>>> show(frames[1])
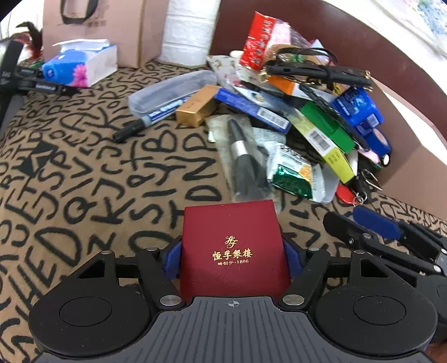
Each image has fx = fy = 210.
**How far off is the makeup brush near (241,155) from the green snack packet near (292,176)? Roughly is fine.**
6 centimeters

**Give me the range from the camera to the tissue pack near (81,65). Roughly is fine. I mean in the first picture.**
24 centimeters

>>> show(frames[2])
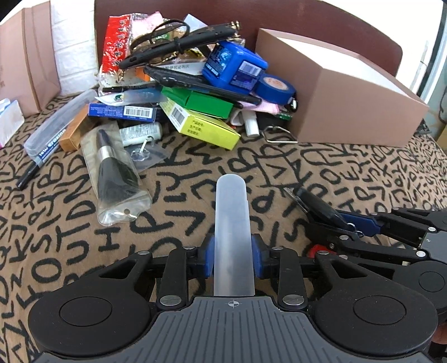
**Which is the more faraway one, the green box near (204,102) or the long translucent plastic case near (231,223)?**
The green box

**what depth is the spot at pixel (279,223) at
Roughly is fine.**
19 centimeters

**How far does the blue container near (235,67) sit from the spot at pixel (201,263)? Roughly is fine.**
21 centimeters

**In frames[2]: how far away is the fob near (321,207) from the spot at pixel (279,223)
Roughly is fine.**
4 centimeters

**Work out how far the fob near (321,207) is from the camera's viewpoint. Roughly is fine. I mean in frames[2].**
17 centimeters

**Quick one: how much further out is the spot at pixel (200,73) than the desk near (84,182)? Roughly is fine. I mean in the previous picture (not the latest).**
13 centimeters

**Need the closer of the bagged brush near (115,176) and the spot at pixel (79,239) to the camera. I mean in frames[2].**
The spot at pixel (79,239)

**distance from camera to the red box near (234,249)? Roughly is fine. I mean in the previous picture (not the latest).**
12 centimeters

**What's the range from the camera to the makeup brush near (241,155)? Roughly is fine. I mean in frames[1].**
22 centimeters

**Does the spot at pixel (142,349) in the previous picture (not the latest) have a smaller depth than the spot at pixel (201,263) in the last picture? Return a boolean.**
True

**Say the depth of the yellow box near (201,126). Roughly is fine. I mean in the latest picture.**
19 centimeters

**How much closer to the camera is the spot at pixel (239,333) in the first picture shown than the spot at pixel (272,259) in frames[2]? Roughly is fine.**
5 centimeters

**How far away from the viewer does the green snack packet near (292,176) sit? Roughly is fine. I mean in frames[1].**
21 centimeters

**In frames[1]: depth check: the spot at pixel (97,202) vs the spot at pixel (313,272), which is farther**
The spot at pixel (97,202)

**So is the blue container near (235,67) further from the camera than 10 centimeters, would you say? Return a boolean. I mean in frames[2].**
True

